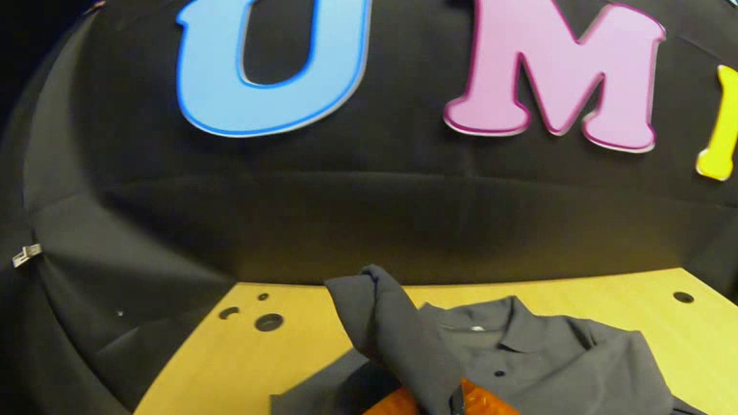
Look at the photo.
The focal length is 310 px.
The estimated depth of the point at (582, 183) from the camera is 40 cm.
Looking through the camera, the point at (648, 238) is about 43 cm away.
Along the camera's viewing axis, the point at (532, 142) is 39 cm out.
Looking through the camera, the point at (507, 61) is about 34 cm away.
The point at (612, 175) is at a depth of 39 cm.
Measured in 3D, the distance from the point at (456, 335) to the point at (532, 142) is 34 cm.
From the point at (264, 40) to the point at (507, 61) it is 34 cm.
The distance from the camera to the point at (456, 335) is 40 cm.
